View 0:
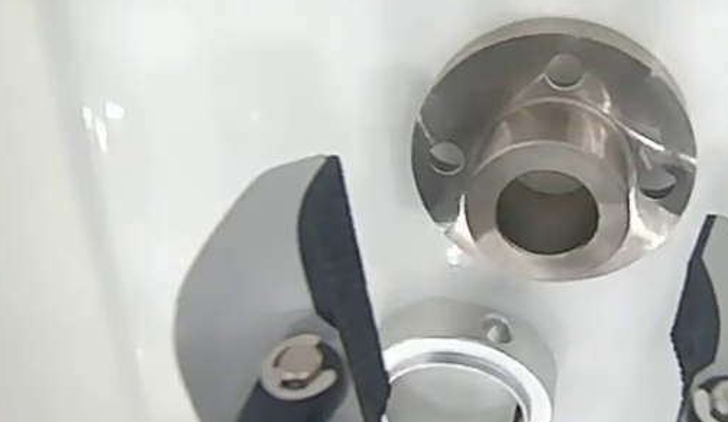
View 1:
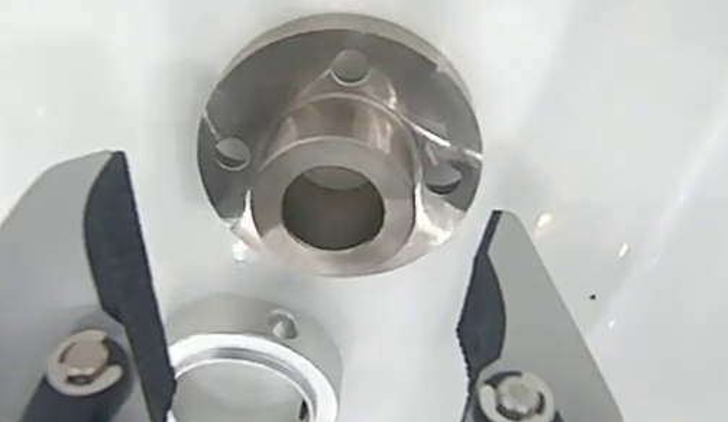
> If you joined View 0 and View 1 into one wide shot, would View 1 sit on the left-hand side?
no
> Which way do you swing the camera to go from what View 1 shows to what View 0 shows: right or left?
left
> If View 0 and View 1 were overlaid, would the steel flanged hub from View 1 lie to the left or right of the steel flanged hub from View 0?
left
